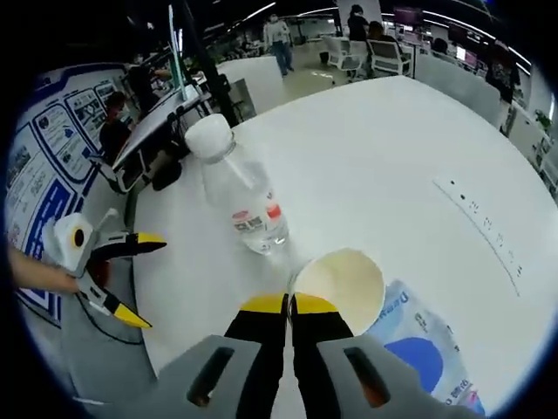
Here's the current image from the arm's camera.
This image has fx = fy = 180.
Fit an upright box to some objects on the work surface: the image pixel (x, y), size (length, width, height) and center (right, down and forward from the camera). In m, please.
clear plastic bottle: [238, 185]; [0.049, 0.029, 0.176]; [-0.025, 0.001, 0.170] m

